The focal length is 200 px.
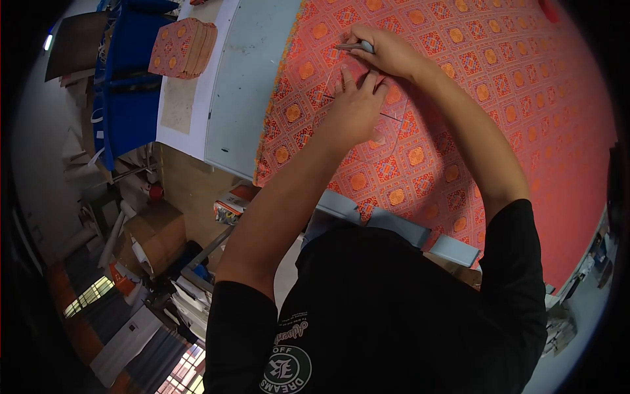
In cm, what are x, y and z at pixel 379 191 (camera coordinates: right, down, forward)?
(14.2, -0.6, 43.0)

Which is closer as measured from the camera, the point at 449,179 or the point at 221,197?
the point at 449,179

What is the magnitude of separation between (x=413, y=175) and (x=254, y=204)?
0.327 m

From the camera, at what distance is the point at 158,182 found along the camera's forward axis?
83.42 inches

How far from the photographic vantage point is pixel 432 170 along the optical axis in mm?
380

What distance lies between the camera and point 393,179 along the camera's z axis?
41.3 cm

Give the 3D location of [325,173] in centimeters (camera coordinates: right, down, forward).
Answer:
(1.4, -2.9, 28.0)

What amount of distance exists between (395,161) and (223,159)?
1.448ft

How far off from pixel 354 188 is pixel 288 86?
0.889ft

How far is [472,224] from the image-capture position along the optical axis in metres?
0.385

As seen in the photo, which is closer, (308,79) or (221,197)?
(308,79)

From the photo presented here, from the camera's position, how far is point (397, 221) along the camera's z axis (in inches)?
17.61

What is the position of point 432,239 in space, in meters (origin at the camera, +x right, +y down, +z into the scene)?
(0.292, 0.113, 0.434)

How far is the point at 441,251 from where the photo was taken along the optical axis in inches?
17.82

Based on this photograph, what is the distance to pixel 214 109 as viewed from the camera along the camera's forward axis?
0.472 m

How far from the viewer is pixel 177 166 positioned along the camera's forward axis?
1836 millimetres

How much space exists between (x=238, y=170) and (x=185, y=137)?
10.19 inches

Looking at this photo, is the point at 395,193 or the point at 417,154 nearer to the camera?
the point at 417,154

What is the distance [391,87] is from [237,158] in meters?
0.410

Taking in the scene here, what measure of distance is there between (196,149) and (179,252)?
237.6cm

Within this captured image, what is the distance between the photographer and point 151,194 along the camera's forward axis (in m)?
2.102
